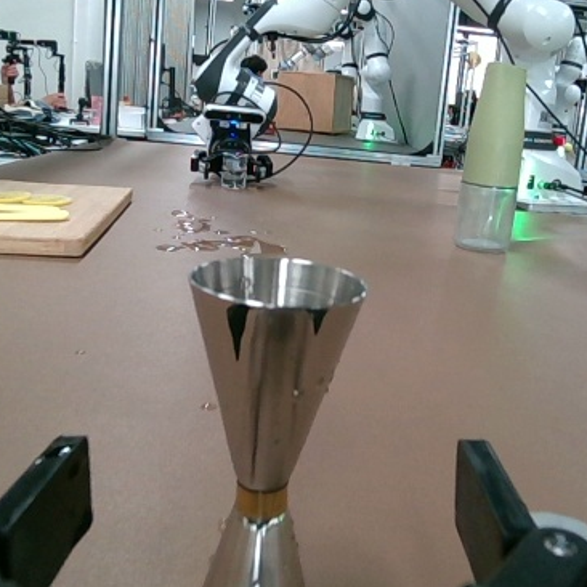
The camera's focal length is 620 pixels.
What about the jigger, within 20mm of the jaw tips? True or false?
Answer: false
